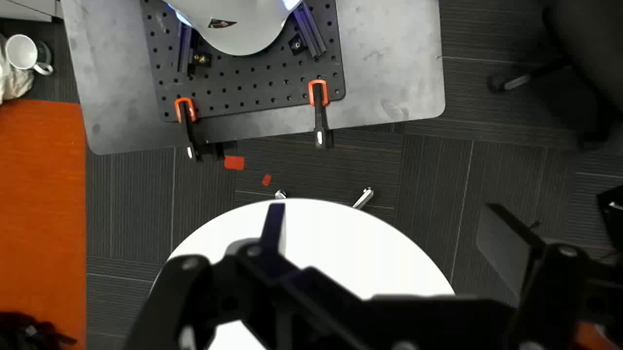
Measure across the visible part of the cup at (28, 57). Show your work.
Actual size ~ 11.2 cm
Edge pixels: (26, 69), (33, 40)
Size in pixels = sqrt((33 - 26)**2 + (69 - 40)**2) = 30 px
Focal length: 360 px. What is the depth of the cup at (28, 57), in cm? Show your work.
Depth = focal length * actual size / size in pixels = 360 * 11.2 / 30 = 134.4 cm
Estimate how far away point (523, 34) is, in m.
1.260
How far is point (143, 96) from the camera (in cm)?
62.7
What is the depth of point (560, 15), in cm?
83.7
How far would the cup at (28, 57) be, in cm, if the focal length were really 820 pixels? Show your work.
Depth = focal length * actual size / size in pixels = 820 * 11.2 / 30 = 306.1 cm
